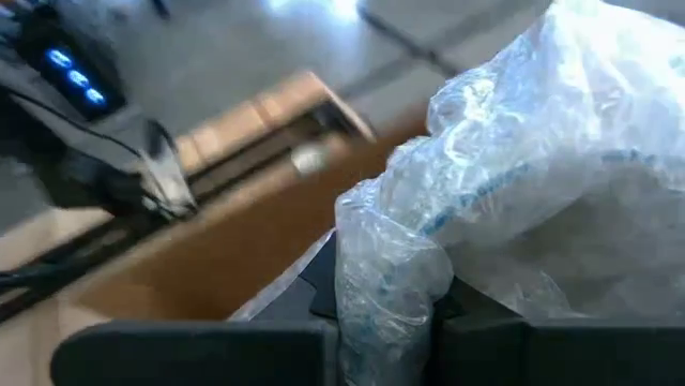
Prompt: depth of the point at x=265, y=286
Answer in centimetres.
Response: 29.0 centimetres.

Prompt: 86 centimetres: is the point at x=29, y=143 farther than that from the camera?
Response: Nope.

Prompt: Please verify whether the lens is less than 100 centimetres from the point at x=81, y=212.
Response: Yep.

Prompt: what depth is the point at x=391, y=337 at
Answer in centimetres.
Response: 6.5 centimetres.

Prompt: How far back from the lens is the point at x=409, y=296, in centimetres?
Response: 6.5 centimetres.

